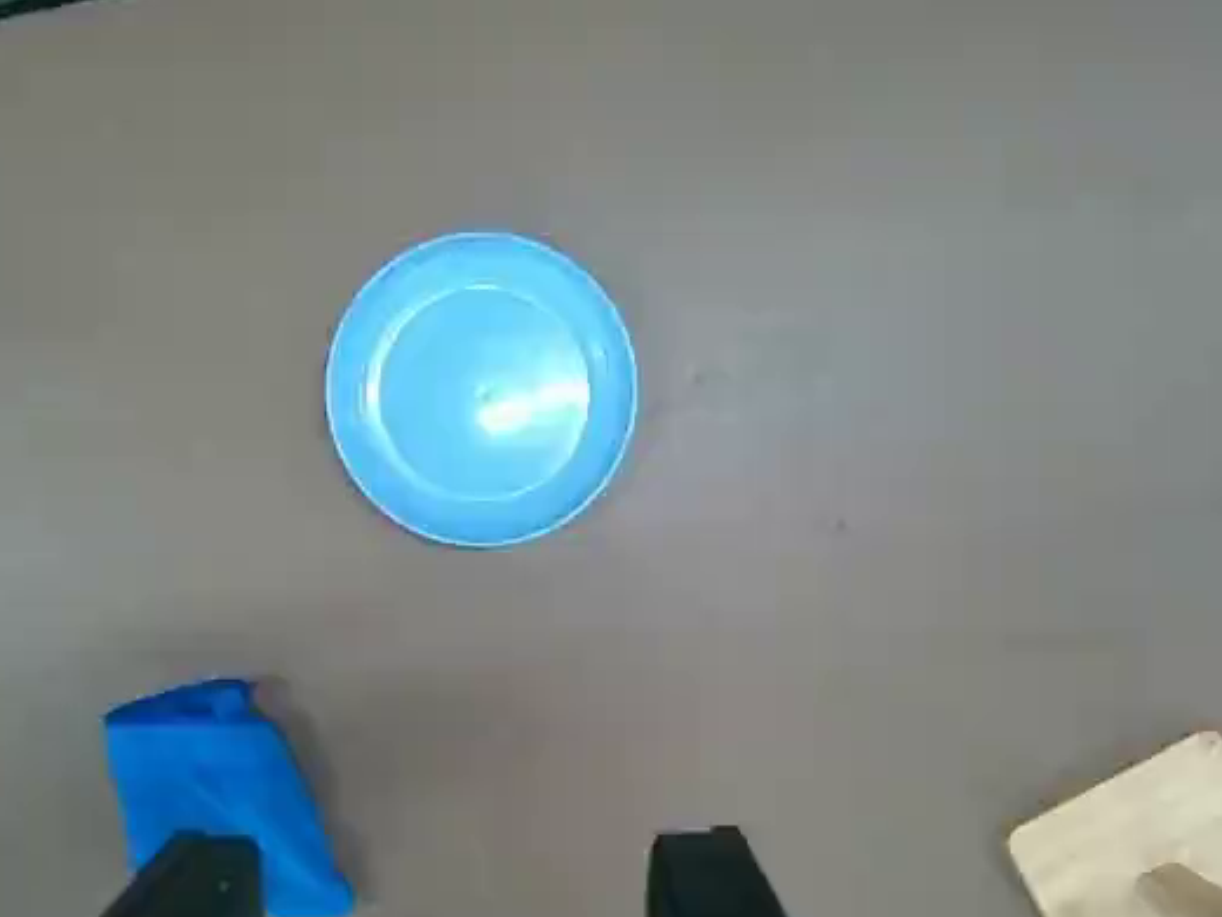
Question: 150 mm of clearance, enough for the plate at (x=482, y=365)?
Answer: No

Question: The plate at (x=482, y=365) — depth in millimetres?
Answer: 591 mm

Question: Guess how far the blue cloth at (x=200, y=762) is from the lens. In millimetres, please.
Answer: 588 mm

